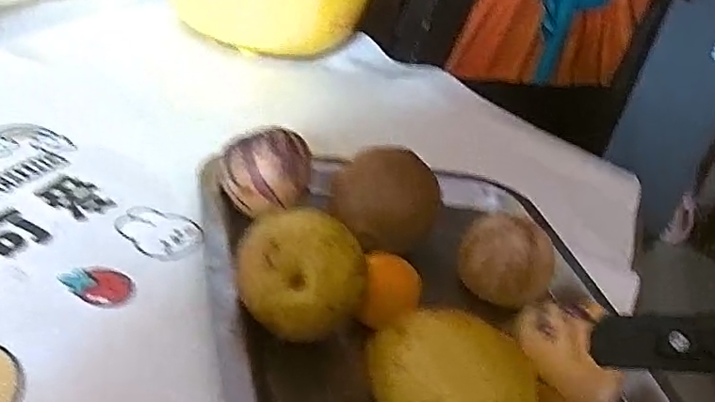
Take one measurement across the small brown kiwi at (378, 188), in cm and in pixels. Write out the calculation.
True span: about 5.4 cm
Endpoints: (352, 160), (424, 238)
Span in pixels = sqrt((424 - 352)^2 + (238 - 160)^2) = 106 px
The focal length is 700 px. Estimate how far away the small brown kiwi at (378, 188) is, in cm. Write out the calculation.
Depth = focal length * true span / span in pixels = 700 * 5.4 / 106 = 35.7 cm
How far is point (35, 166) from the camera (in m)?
0.323
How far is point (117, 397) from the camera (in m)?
0.227
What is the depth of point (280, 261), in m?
0.249
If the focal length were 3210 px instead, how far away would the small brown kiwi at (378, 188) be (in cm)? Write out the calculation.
Depth = focal length * true span / span in pixels = 3210 * 5.4 / 106 = 163.5 cm
